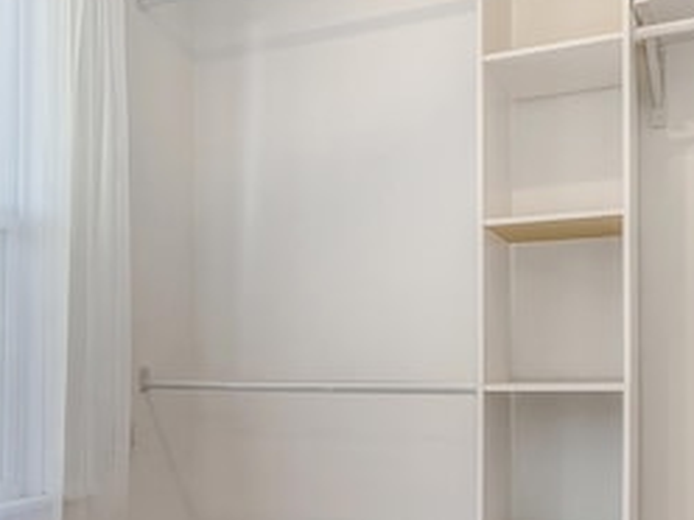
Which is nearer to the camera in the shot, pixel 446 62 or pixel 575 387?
pixel 575 387

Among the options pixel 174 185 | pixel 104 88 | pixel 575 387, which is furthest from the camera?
pixel 174 185

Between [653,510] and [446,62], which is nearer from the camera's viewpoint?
[653,510]

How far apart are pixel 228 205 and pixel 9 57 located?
0.84 metres

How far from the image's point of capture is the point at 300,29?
8.01 ft

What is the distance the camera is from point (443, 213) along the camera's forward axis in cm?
219

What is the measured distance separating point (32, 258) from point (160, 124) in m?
0.77

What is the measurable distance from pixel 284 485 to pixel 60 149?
1107mm

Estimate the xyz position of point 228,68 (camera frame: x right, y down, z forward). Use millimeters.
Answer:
(-366, -569, 2525)

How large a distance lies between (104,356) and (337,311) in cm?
68

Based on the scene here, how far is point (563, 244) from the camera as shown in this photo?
6.71 ft

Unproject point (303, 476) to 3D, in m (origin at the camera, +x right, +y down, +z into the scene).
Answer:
(-0.13, 0.64, 2.25)

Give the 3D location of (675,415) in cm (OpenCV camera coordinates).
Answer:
(79, 38, 189)

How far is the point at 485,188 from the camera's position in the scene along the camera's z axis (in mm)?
1876

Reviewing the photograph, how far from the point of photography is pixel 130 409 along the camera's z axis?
2.06 m

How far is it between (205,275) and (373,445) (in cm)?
75

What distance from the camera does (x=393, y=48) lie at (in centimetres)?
232

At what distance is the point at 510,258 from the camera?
6.85ft

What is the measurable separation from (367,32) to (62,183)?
0.99 meters

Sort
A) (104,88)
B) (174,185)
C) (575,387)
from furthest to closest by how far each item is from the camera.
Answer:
(174,185) → (104,88) → (575,387)

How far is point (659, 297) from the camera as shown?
1.95 meters

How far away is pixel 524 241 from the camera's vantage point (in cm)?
206

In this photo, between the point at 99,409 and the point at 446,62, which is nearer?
the point at 99,409
